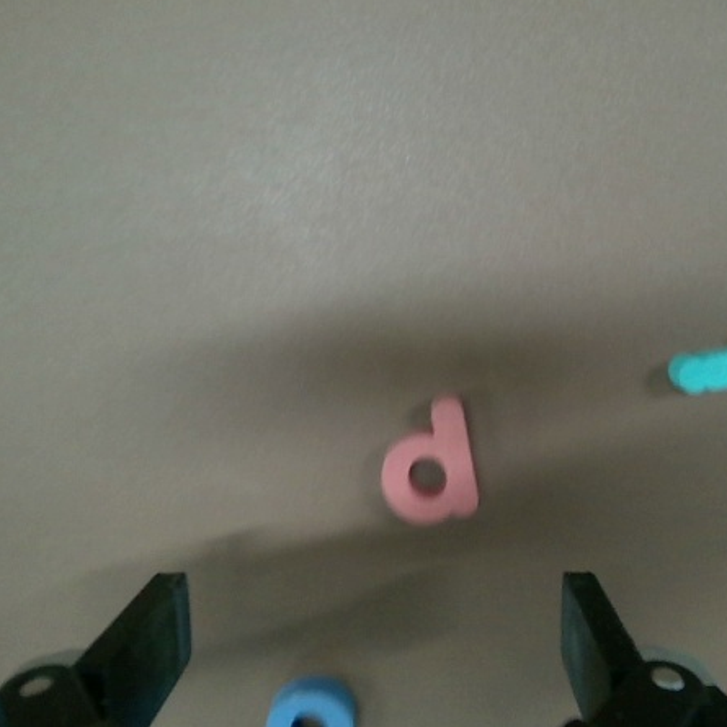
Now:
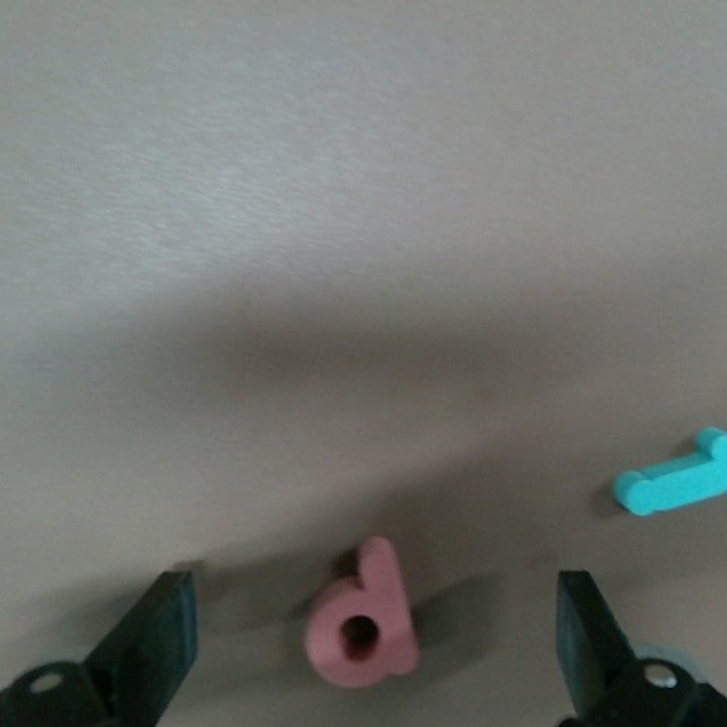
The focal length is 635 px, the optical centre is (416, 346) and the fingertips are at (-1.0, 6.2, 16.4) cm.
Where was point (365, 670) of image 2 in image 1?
[432, 506]
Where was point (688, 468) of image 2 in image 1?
out of view
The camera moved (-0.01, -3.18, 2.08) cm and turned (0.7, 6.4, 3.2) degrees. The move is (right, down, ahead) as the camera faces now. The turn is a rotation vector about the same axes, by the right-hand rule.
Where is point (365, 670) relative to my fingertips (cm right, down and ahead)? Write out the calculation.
Same point in image 1: (432, 506)
Lens distortion: small
Corrected for the turn = (432, 506) rotated by (-0.7, -6.4, -3.2) degrees = (370, 516)
Parallax in y = 516 - 670 = -154 px
Pixels from centre = 516 - 346 = 170 px
Depth = (focal length * move down - pixels from centre * move ahead) / parallax = (635 * (-3.18) - 170 * 2.08) / (-154) = (-2019.3 - 353.6) / (-154) = -2372.9 / (-154) = 15.4 cm
Right of the camera = (x - centre x) * depth / focal length = (365 - 416) * 15.4 / 635 = -1.2 cm
Down from the camera = (y - centre y) * depth / focal length = (670 - 346) * 15.4 / 635 = 7.9 cm
Offset = (right, down, depth) - fingertips = (-1.2, 7.9, 15.4) - (-1.0, 6.2, 16.4) = (-0.2, 1.7, -1.0) cm
Would closing now pinch that exact spot? maybe
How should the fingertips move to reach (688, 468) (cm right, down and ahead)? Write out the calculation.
Same point in image 1: out of view, so can't triangulate
Estimated depth ~ 15.9 cm
Right of the camera = (x - centre x) * depth / focal length = (688 - 416) * 15.9 / 635 = 6.8 cm
Down from the camera = (y - centre y) * depth / focal length = (468 - 346) * 15.9 / 635 = 3.1 cm
Offset = (right, down, depth) - fingertips = (6.8, 3.1, 15.9) - (-1.0, 6.2, 16.4) = (7.8, -3.1, -0.5) cm
Would closing now pinch that exact spot? no
